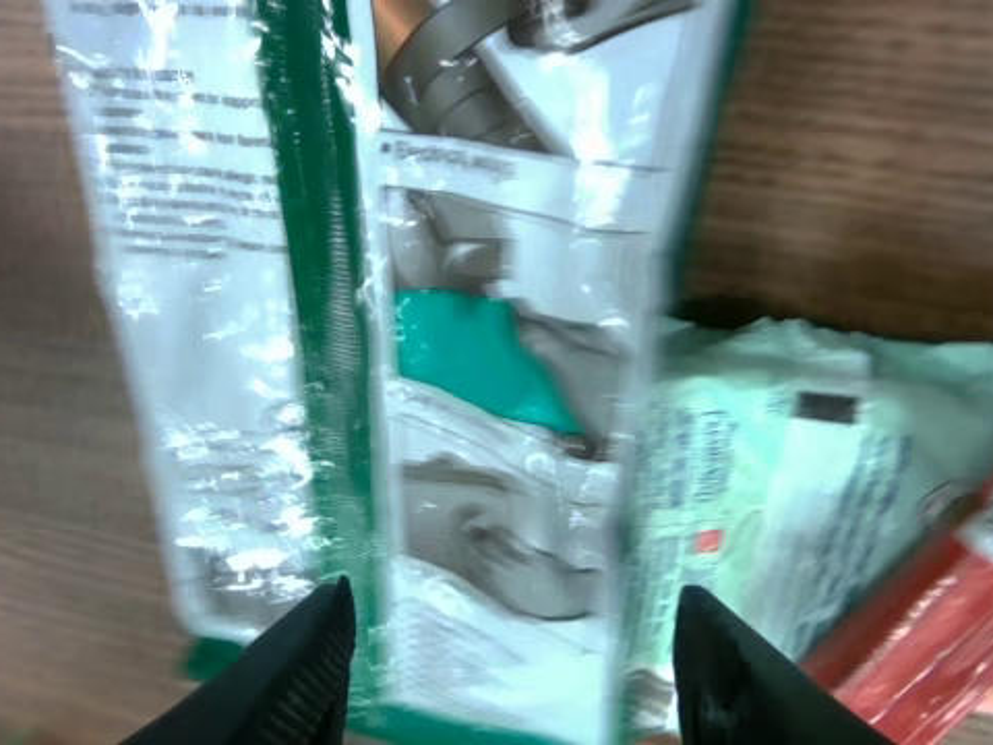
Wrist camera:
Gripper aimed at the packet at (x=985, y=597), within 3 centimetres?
no
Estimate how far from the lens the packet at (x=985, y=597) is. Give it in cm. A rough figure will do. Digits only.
11
